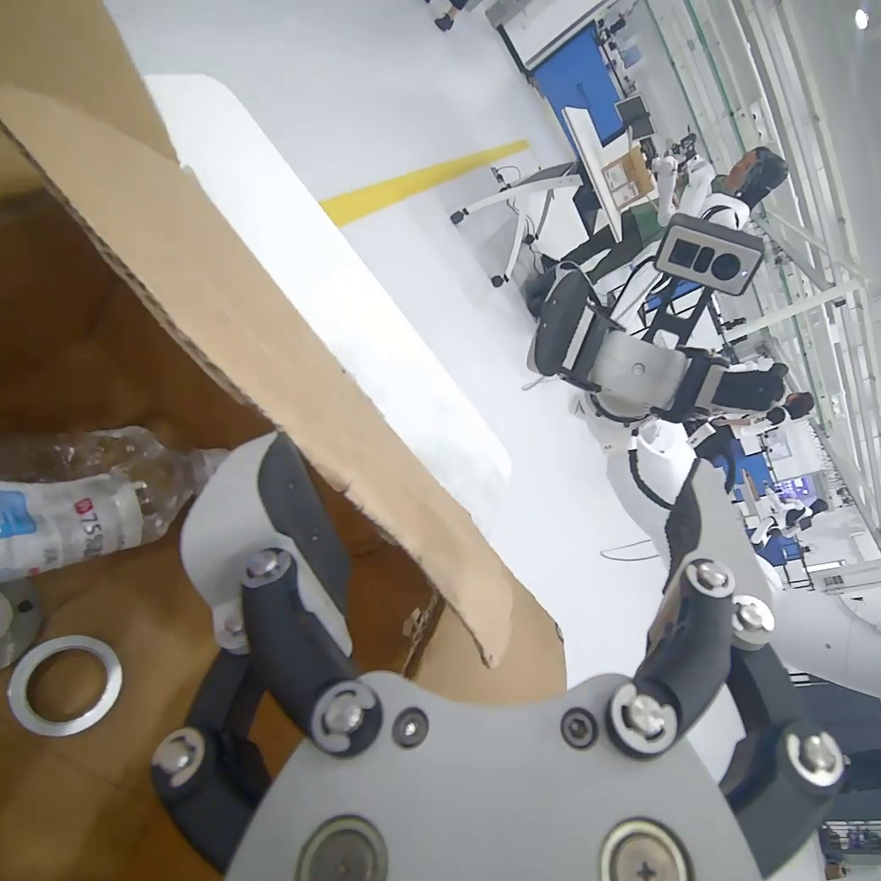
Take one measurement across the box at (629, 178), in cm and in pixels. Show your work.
Physical span: about 24.3 cm
Edge pixels: (619, 158), (640, 200)
Apparent span = sqrt((640 - 619)^2 + (200 - 158)^2) = 47 px
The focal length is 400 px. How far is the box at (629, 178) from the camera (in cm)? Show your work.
Distance = focal length * physical span / apparent span = 400 * 24.3 / 47 = 206.8 cm
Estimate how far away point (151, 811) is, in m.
0.196
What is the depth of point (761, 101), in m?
4.717
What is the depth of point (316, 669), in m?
0.068
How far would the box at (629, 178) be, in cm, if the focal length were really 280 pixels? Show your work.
Distance = focal length * physical span / apparent span = 280 * 24.3 / 47 = 144.8 cm
